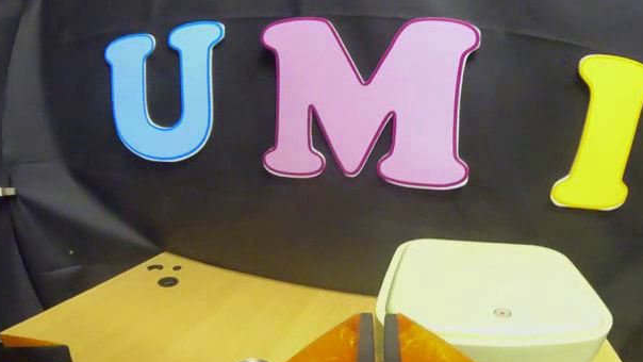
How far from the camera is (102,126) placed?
2.244 ft

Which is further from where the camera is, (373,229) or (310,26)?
(373,229)

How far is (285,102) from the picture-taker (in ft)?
1.83

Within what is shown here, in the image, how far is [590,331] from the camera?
17.4 centimetres

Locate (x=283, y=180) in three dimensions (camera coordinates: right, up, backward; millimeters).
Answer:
(-70, 1, -625)

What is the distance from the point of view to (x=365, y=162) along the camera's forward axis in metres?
0.56

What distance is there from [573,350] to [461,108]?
1.347 feet

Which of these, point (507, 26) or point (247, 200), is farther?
point (247, 200)

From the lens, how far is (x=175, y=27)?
0.56 meters

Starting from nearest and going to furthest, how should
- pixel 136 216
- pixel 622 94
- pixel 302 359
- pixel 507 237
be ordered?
1. pixel 302 359
2. pixel 622 94
3. pixel 507 237
4. pixel 136 216

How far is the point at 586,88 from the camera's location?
0.39 metres

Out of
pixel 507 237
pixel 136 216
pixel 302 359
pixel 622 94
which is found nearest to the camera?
pixel 302 359

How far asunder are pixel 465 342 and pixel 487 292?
0.07m

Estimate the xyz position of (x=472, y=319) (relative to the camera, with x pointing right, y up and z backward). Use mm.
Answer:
(108, -120, -219)

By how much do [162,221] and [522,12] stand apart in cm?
91.3

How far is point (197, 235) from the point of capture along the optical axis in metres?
0.81

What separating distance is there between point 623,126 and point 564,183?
0.15m

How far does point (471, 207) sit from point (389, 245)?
0.576 ft

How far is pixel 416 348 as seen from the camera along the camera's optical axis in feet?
0.37

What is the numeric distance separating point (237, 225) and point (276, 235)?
0.301 ft

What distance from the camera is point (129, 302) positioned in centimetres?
66.0

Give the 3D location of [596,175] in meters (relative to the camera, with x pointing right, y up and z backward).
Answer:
(0.452, 0.008, -0.433)

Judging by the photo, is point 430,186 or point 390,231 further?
point 390,231
